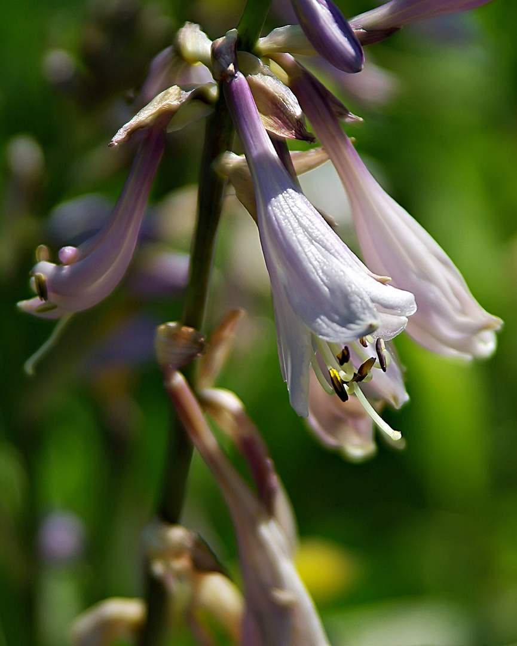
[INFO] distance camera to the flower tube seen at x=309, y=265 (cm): 15
